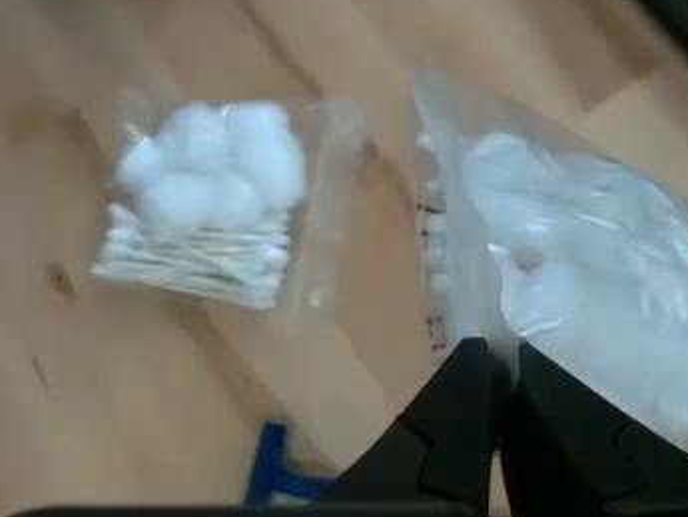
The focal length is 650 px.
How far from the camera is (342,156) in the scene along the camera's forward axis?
0.943 feet

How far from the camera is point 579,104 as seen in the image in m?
0.264

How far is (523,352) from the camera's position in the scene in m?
0.095

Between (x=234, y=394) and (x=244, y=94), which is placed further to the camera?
(x=244, y=94)

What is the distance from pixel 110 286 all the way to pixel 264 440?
0.101 meters

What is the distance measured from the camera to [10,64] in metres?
0.341

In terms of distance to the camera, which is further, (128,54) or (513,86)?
(128,54)

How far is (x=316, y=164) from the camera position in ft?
0.946

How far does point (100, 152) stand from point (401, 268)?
0.152 m

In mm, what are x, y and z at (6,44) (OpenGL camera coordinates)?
(-162, 104, -344)

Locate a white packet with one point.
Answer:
[607,300]

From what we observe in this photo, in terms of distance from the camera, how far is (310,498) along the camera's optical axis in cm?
25.2

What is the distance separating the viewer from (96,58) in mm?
330

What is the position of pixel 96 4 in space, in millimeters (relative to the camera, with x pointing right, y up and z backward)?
(-118, 123, -336)

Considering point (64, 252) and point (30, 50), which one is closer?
point (64, 252)

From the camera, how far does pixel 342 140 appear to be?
28.9 centimetres

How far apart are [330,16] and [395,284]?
5.05 inches

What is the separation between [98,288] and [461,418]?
26.1 centimetres
